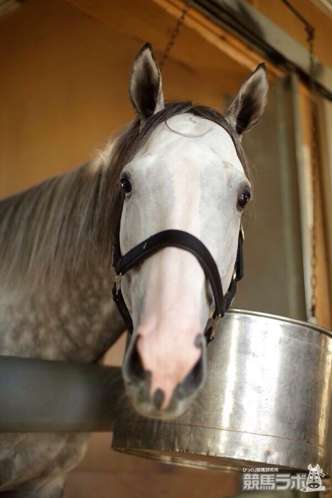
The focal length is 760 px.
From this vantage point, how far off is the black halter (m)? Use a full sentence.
As far as I can tell, the black halter is 1.37 m from the camera.

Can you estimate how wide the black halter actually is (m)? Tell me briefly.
For the black halter, the width is 0.24 m.

